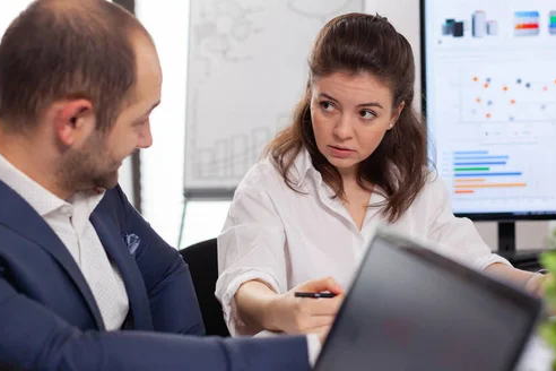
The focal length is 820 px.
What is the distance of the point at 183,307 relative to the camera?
172 centimetres

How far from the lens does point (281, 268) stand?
6.16 ft

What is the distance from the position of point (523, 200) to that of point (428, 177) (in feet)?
2.00

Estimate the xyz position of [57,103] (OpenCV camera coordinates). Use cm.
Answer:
(-35, -13, 131)

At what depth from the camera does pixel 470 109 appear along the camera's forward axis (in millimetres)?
2538

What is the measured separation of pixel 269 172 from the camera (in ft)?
6.54

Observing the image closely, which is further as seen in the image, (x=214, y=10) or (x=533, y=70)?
(x=214, y=10)

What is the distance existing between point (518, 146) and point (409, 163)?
642 millimetres

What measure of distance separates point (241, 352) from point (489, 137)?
1.65 metres

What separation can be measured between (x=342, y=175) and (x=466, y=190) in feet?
2.19

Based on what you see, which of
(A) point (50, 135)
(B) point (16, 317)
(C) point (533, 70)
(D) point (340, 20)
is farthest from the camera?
(C) point (533, 70)

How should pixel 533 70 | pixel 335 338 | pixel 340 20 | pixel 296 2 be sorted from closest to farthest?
pixel 335 338, pixel 340 20, pixel 533 70, pixel 296 2

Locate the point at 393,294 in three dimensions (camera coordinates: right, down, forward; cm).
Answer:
(11, 11, 79)

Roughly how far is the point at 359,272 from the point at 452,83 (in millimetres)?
1761

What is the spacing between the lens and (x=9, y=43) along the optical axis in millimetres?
1314

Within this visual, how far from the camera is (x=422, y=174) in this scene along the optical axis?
2053 millimetres

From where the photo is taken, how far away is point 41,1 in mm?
1328

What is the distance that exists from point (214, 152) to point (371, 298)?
2.93 metres

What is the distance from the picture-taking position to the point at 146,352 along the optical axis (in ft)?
3.53

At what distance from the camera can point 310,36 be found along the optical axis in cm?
365

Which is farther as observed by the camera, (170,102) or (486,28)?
(170,102)

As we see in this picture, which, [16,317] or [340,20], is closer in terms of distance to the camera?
[16,317]

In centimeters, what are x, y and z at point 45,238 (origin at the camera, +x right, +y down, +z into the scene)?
(-36, 8, 128)
